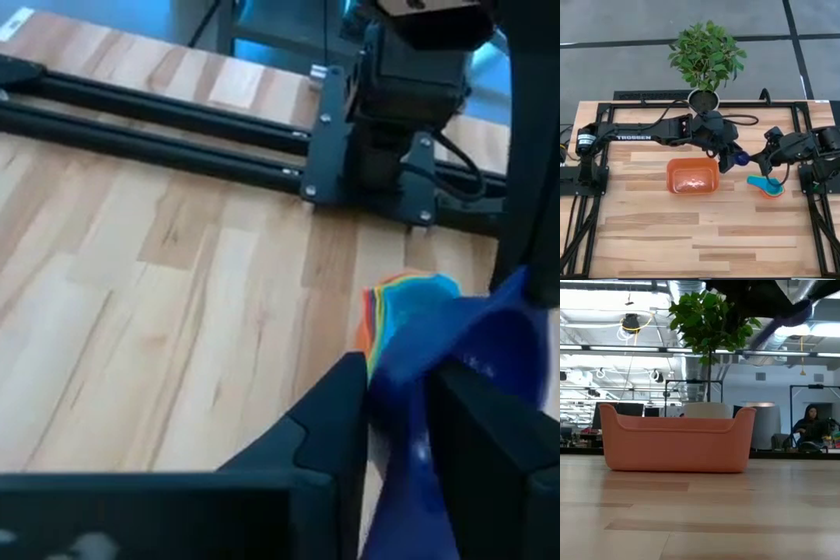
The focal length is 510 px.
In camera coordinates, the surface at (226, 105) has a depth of 54.2 cm.
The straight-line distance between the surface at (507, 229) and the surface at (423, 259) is 35.7 cm.
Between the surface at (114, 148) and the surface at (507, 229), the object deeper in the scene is the surface at (114, 148).
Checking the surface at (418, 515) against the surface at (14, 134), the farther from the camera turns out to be the surface at (14, 134).
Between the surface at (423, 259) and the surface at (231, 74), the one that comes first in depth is the surface at (423, 259).
